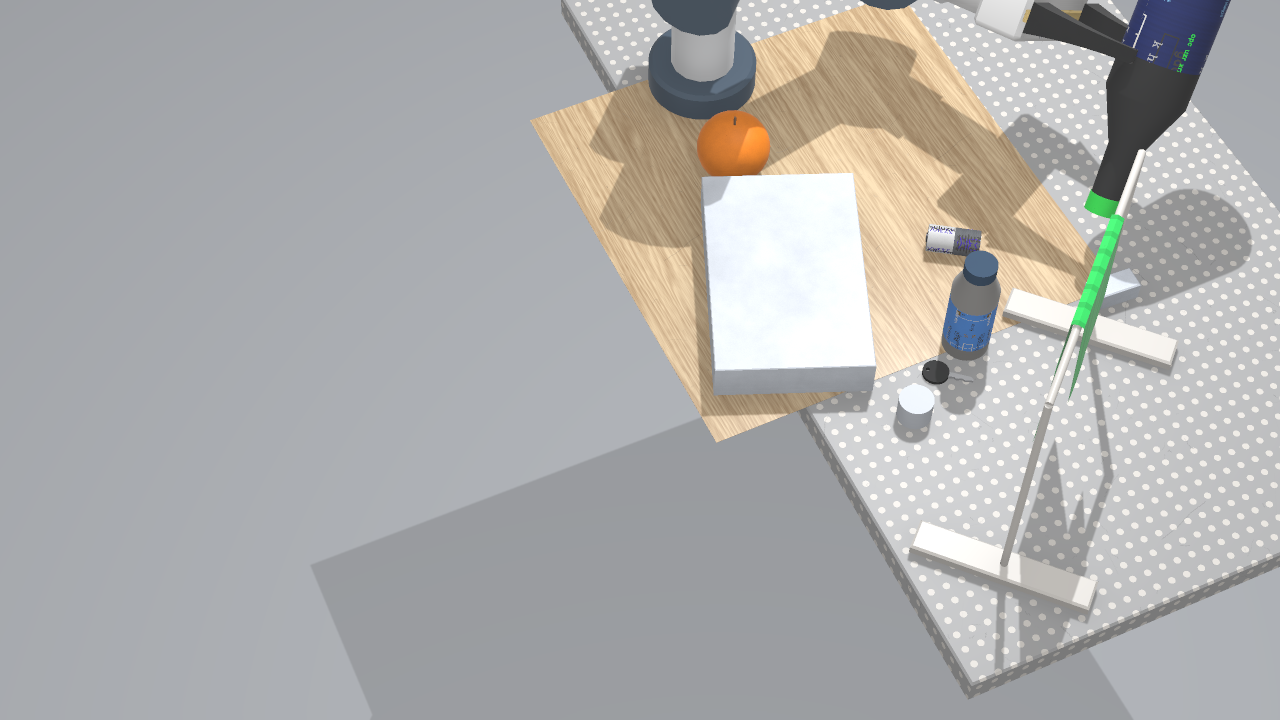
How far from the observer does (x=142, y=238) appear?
3.270 meters

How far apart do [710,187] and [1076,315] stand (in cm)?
47.2

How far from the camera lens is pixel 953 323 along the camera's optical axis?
1.954 m

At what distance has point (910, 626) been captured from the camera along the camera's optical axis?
2892mm

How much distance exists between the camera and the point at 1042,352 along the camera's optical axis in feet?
6.541

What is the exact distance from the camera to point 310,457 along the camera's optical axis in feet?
9.988

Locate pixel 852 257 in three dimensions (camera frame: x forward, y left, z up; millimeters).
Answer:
(2005, -198, 96)

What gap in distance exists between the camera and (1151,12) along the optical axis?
1.908 metres

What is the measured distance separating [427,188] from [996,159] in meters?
1.382

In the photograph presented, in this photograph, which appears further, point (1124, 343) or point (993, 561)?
point (1124, 343)

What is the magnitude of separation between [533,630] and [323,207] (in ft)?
2.645

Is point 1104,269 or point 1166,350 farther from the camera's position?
point 1166,350

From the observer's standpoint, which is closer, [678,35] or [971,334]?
[971,334]

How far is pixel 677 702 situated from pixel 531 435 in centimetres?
46.5

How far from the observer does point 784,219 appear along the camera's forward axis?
6.664 feet

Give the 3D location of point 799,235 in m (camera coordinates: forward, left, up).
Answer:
(2.020, -0.150, 0.117)

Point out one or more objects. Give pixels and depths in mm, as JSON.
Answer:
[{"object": "box", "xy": [786, 285], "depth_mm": 1986}]

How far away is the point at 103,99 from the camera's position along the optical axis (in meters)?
3.432
